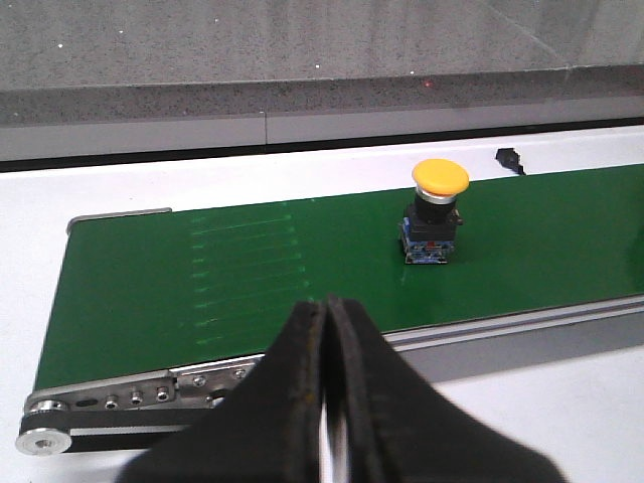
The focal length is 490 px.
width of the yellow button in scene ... 3.6 centimetres
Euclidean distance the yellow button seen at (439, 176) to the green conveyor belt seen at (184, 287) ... 19.1 centimetres
